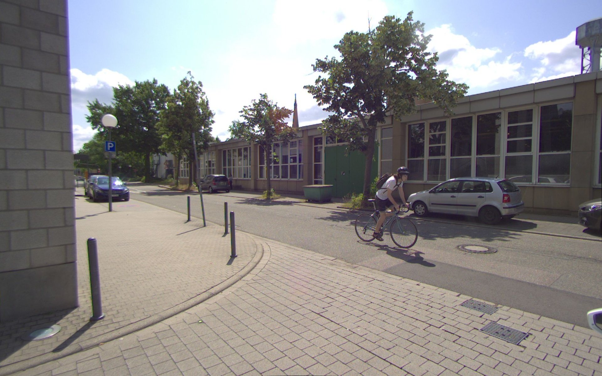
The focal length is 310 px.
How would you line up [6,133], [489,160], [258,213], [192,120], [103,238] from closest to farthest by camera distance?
[6,133] → [103,238] → [258,213] → [489,160] → [192,120]

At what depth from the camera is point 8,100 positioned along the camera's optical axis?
3073 mm

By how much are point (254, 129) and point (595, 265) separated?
58.6 feet

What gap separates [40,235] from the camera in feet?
10.8

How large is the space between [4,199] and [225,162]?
3129 cm

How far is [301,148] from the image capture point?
901 inches

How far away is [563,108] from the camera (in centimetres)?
1286

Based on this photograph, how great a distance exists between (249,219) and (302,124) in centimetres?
1324

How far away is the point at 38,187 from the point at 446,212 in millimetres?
12208

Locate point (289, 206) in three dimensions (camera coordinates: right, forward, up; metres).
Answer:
(-0.63, 14.40, -0.74)

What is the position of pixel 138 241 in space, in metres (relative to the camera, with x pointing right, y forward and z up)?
(-3.62, 6.80, -1.08)

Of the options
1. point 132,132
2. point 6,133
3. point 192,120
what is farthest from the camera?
point 132,132

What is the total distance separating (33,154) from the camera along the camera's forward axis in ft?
10.5

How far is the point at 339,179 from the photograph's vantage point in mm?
20793

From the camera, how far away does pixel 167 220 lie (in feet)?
32.8

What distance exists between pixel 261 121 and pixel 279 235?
1262cm

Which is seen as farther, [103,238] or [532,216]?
[532,216]

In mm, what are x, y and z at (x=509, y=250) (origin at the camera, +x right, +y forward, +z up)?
(4226, 6338, -1182)

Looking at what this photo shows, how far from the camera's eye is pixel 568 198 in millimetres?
11357

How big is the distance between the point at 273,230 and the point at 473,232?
5474mm

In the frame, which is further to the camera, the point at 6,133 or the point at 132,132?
the point at 132,132

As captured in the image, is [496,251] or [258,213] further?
[258,213]

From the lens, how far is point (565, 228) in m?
8.68
